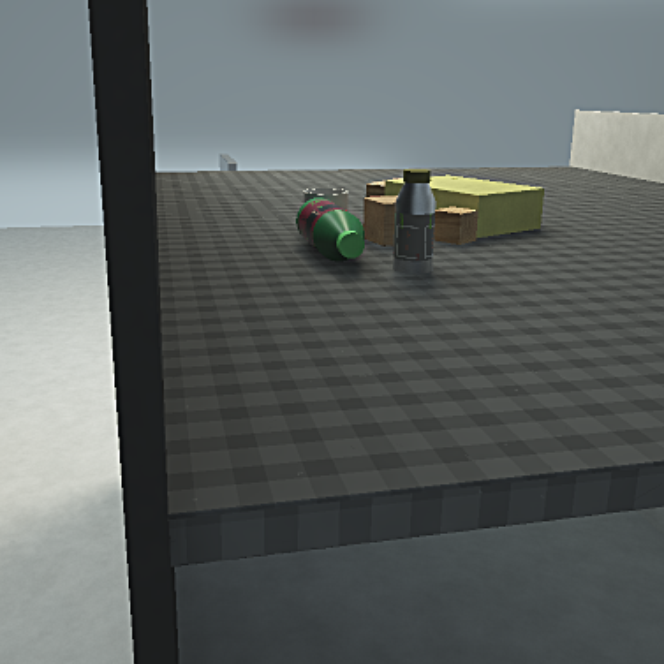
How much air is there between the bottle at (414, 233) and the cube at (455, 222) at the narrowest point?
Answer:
approximately 142mm
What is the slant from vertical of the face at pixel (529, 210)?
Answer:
approximately 0 deg
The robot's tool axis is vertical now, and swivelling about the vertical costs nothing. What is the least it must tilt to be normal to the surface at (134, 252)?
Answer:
approximately 90 deg
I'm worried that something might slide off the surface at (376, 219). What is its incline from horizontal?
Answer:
approximately 90 deg
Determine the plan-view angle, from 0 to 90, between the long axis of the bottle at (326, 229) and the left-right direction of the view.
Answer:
approximately 76 deg
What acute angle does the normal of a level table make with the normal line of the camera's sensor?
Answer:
approximately 71 deg
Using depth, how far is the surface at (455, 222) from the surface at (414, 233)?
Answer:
approximately 190mm
